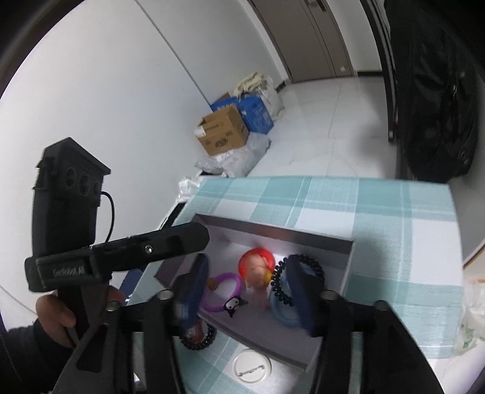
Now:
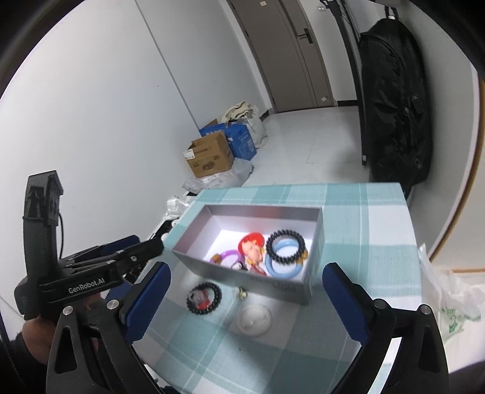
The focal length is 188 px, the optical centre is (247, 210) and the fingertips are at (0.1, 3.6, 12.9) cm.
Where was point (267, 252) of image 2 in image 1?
[272, 287]
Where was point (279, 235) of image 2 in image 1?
[290, 264]
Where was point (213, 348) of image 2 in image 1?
[205, 387]
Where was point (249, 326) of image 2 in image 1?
[245, 372]
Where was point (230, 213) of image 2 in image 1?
[226, 223]
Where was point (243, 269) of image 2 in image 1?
[240, 307]
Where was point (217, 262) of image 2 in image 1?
[212, 288]
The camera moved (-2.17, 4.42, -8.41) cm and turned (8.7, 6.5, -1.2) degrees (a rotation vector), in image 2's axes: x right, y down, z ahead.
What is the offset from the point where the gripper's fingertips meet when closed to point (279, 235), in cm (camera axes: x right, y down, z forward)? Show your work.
Match in image 1: (290, 264)
Lens distortion: small
With the camera's turn undone = (290, 264) rotated by (-8.7, -6.5, 1.2) degrees = (268, 296)
Shift in y = 296 − 235 = 61 px
Pixels from centre = 296 − 210 = 86 px
Depth = (focal length × move down − pixels from centre × move ahead) / shift = (188 × 4.42 − 86 × (-8.41)) / 61 = (830.96 − (-723.26)) / 61 = 1554.22 / 61 = 25.5 cm
Right of the camera = (x − centre x) × depth / focal length = (279 − 247) × 25.5 / 188 = 4.3 cm
Down from the camera = (y − centre y) × depth / focal length = (235 − 210) × 25.5 / 188 = 3.4 cm
From the fingertips = (right, down, depth) − fingertips = (4.3, 3.4, 25.5) − (0.1, 3.6, 12.9) = (4.2, -0.2, 12.6) cm
Is that point where the fingertips would close? no
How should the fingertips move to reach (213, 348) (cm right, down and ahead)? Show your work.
Match in image 1: (205, 387)
Lens distortion: too large to triangulate
Depth by eye ≈ 17.7 cm
Right of the camera ≈ -4.1 cm
Down from the camera ≈ 16.6 cm
From the fingertips = (right, down, depth) − fingertips = (-4.1, 16.6, 17.7) − (0.1, 3.6, 12.9) = (-4.2, 13.0, 4.8) cm
Is that point where the fingertips would close? no
